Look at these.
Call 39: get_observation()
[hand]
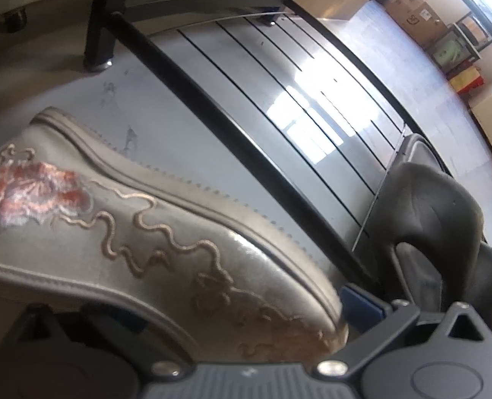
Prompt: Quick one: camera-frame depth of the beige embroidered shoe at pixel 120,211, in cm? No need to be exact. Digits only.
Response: 10

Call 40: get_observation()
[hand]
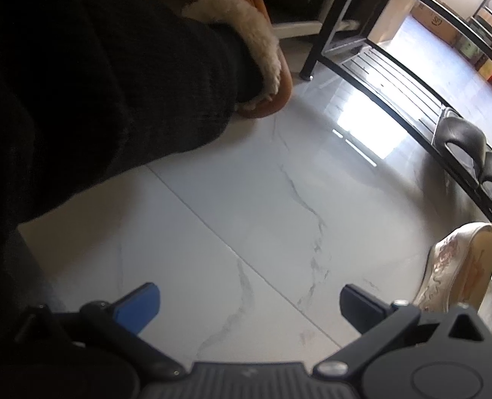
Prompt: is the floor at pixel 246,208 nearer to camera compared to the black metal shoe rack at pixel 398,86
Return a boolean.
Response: true

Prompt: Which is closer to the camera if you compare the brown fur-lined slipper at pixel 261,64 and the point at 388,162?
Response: brown fur-lined slipper at pixel 261,64

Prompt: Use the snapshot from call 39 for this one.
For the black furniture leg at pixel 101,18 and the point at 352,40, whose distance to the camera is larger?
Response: point at 352,40

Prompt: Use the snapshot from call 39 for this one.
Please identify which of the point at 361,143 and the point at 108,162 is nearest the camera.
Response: point at 108,162

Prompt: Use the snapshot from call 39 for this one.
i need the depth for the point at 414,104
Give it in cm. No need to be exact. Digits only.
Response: 65

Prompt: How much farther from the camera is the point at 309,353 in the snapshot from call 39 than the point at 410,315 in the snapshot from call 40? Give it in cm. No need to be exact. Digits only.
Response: 3

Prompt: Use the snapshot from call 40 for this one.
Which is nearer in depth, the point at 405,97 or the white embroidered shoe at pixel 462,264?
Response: white embroidered shoe at pixel 462,264

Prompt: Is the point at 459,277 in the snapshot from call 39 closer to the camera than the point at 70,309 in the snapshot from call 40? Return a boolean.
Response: true

